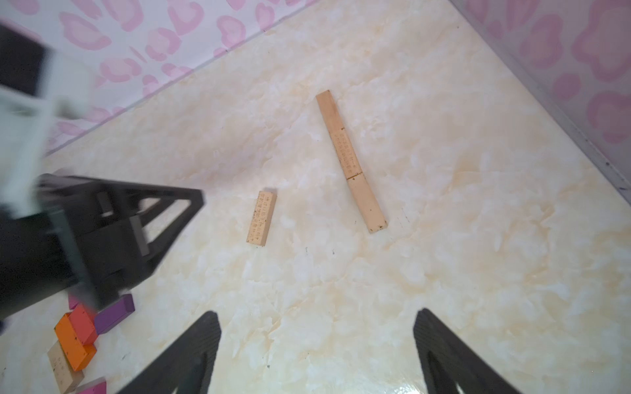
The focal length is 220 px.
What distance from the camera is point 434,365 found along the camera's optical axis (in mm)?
81

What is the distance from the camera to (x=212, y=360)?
0.089 meters

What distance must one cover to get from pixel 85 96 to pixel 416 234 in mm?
326

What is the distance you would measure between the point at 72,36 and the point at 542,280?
79.4 cm

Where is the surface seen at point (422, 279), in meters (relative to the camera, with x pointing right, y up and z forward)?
(0.133, -0.093, 0.266)

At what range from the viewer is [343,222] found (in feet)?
1.018

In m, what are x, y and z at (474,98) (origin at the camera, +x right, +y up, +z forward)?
(0.229, 0.132, 0.313)

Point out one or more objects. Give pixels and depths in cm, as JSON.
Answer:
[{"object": "single printed wood block", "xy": [261, 218], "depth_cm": 32.8}]

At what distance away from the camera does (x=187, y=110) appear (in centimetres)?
45.5

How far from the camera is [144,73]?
49.1 centimetres

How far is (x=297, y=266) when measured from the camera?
0.309m

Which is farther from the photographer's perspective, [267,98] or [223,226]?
[267,98]

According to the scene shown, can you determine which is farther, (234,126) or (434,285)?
(234,126)

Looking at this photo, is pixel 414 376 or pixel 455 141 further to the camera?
pixel 455 141

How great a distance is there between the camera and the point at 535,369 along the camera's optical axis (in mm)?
220

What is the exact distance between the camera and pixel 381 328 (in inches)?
10.37

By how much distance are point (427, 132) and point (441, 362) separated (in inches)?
11.91

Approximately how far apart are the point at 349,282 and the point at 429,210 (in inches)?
5.35
